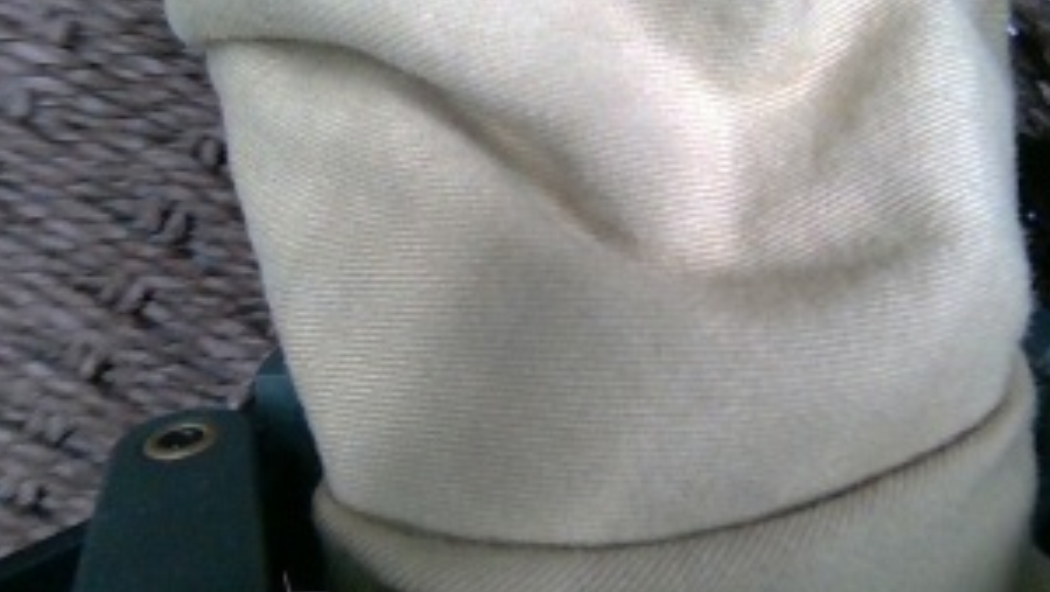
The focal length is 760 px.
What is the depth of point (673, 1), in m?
0.062
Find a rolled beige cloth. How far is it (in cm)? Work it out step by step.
Location: (621, 253)
Opposite edges: (264, 283), (1027, 283)
Span in the image = 1027 − 264 = 763 px
Actual span ≈ 6.7 cm
Depth = focal length × actual span / span in the image = 760 × 6.7 / 763 = 6.7 cm
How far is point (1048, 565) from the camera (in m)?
0.074
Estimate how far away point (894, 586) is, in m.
0.064
